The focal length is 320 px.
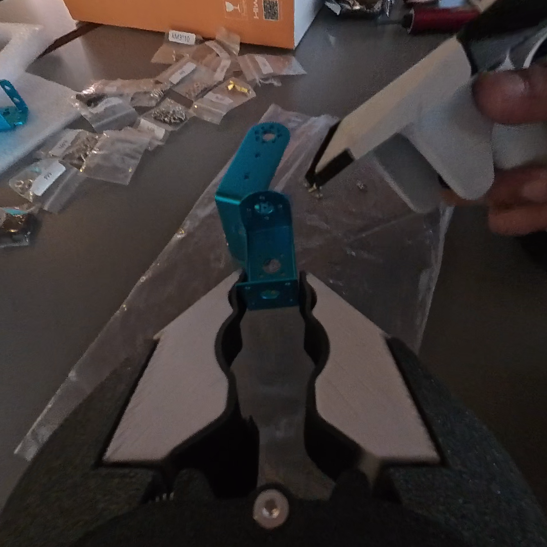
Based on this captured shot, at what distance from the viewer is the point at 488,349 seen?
0.17 m

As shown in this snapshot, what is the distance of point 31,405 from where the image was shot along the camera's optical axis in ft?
0.55

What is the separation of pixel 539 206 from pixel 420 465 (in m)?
0.17

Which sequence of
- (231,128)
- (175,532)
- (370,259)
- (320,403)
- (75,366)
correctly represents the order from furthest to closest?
1. (231,128)
2. (370,259)
3. (75,366)
4. (320,403)
5. (175,532)

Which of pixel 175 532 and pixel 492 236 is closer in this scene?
pixel 175 532

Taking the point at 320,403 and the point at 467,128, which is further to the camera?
the point at 467,128

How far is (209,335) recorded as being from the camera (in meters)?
0.09

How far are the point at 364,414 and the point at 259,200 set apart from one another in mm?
98

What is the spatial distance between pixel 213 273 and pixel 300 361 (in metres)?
0.08

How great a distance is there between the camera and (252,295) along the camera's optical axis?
12.3cm

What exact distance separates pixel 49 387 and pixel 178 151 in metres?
0.20

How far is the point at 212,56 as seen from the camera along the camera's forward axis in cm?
35.0

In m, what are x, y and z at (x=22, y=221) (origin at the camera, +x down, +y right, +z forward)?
(-0.036, -0.183, 0.236)

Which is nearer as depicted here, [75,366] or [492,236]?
[75,366]

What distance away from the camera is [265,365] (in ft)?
0.57

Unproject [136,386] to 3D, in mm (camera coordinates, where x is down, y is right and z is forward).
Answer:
(28, -34, 76)

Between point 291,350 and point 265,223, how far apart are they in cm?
7.4

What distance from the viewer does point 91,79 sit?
1.130 ft

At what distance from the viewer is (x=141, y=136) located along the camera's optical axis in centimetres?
28.4

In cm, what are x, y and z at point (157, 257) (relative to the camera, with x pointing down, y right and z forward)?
(-0.9, -7.9, 21.8)

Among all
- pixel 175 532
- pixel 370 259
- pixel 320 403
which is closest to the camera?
pixel 175 532

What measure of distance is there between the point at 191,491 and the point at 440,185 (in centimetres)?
17.7

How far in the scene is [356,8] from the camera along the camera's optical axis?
1.232ft
